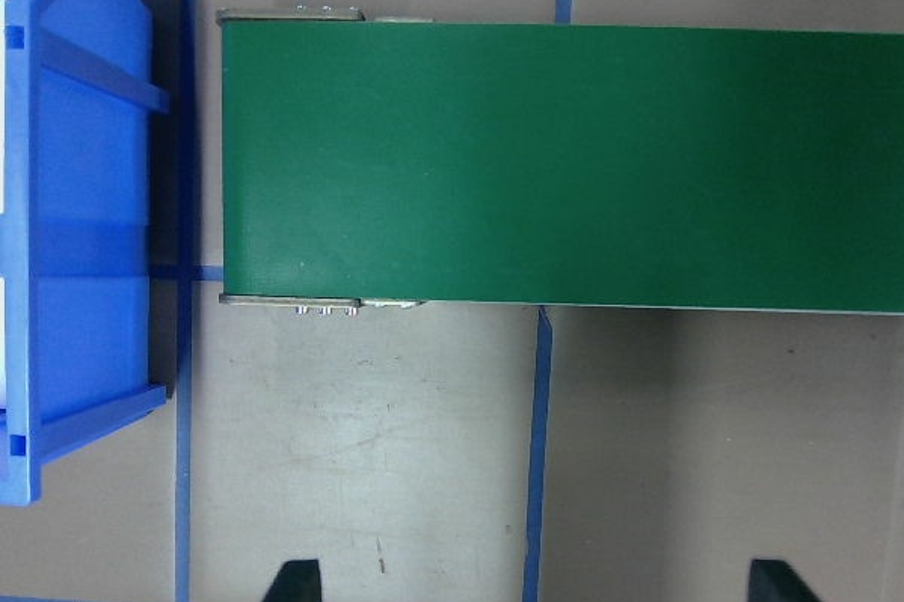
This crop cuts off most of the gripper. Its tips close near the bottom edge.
the blue plastic bin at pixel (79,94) offset from fingertips (centimetres; use signs: + is left and down and forward): (23, -15, 22)
